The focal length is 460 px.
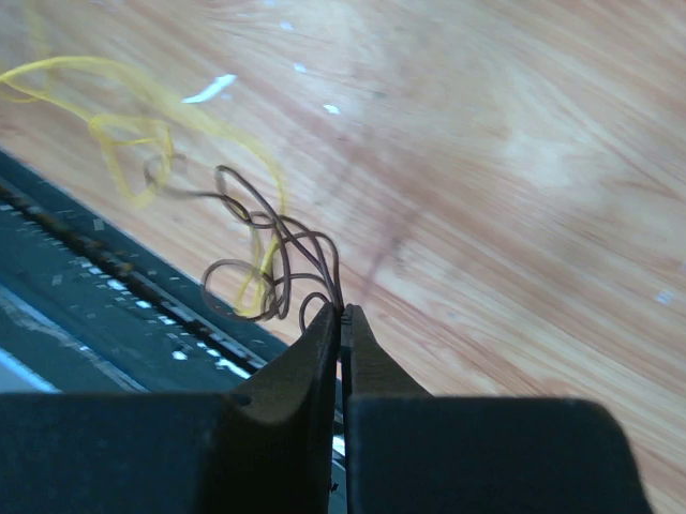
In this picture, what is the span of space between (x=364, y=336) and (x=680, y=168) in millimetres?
180

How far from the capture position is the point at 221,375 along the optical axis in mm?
315

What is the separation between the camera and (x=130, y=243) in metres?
0.32

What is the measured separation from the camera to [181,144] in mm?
270

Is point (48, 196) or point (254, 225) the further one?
point (48, 196)

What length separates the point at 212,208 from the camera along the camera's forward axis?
27.7 cm

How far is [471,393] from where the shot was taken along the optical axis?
0.26m

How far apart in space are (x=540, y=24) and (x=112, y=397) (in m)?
0.23

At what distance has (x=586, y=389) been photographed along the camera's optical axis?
0.24 meters

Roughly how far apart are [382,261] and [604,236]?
0.367 feet

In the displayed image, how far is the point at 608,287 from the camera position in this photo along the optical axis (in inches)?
8.78

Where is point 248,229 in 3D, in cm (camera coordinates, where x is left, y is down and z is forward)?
(5.5, -1.6, 27.5)

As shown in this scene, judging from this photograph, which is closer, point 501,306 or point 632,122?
point 632,122

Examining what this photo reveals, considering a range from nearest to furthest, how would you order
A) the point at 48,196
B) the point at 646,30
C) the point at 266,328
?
the point at 646,30
the point at 266,328
the point at 48,196

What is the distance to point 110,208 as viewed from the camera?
299 millimetres

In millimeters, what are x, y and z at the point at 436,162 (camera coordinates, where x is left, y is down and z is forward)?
(-47, -48, 230)

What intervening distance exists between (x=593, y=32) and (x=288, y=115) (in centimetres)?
14.9
